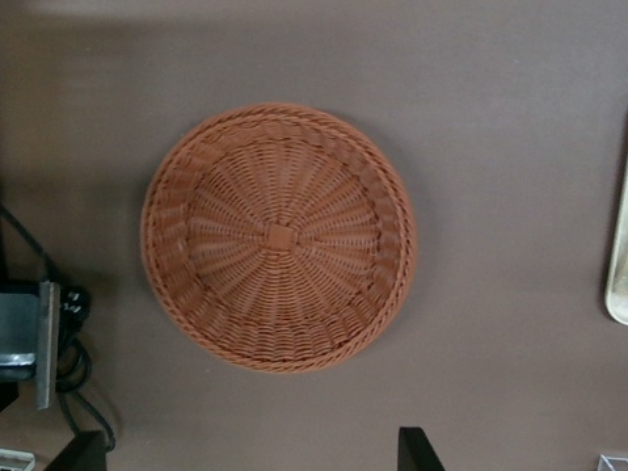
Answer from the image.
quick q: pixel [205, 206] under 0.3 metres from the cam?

No.

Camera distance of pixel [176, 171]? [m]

I'd estimate 0.539 metres.

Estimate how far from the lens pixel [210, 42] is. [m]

Maybe 0.546 metres.

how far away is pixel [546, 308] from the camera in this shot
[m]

0.584 metres.

